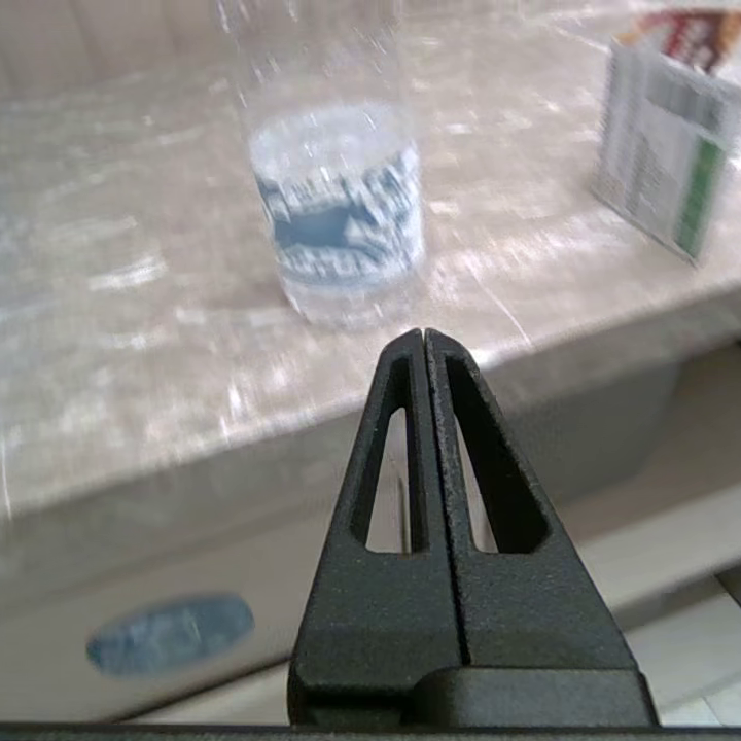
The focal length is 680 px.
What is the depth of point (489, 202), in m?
0.377
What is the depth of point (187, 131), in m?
0.518
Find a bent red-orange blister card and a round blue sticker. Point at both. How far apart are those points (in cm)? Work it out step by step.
Bent red-orange blister card: pixel (670, 153), depth: about 30.3 cm
Round blue sticker: pixel (168, 634), depth: about 41.2 cm
Difference across the image: about 36.4 cm
Depth difference = 41.2 - 30.3 = 10.9 cm
Distance = sqrt(difference across the image^2 + depth difference^2) = sqrt(36.4^2 + 10.9^2) = 38.0 cm
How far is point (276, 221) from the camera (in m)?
0.280
